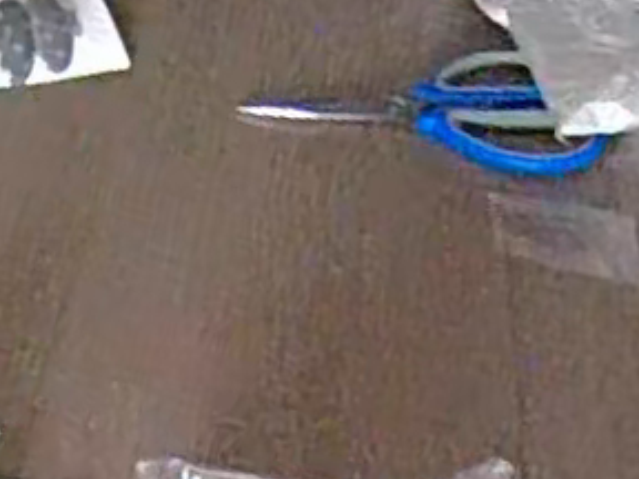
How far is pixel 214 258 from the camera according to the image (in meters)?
0.655

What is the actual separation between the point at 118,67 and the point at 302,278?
180 millimetres

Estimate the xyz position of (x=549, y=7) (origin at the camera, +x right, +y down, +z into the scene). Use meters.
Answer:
(0.129, -0.131, 0.765)

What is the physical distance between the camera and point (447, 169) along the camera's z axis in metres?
0.698

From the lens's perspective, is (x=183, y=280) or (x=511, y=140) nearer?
(x=183, y=280)

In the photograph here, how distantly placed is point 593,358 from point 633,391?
0.079 ft

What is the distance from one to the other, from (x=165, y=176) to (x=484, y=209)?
0.530 feet

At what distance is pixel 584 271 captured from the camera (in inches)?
25.66

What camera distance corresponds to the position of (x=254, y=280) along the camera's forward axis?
2.132 ft

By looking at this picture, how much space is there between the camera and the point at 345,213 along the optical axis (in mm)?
675

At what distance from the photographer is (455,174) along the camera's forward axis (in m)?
0.696

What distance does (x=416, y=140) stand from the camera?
71.0cm

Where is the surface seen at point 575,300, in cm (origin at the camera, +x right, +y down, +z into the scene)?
(11.9, 2.8, 64.0)

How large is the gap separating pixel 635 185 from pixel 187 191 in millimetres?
224

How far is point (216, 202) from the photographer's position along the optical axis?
675 mm

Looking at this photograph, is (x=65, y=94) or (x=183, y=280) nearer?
(x=183, y=280)

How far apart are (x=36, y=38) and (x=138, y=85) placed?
0.212 ft

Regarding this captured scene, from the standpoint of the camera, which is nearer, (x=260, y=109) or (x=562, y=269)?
(x=562, y=269)

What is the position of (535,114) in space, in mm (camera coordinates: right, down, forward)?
(114, -67, 720)

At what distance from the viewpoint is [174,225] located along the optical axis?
0.664 metres

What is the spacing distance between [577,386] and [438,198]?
13.1 cm
